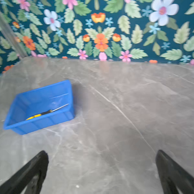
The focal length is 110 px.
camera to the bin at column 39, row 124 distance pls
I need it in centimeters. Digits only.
33.3
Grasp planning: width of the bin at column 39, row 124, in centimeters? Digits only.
14.2
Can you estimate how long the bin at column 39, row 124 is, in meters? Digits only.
0.210
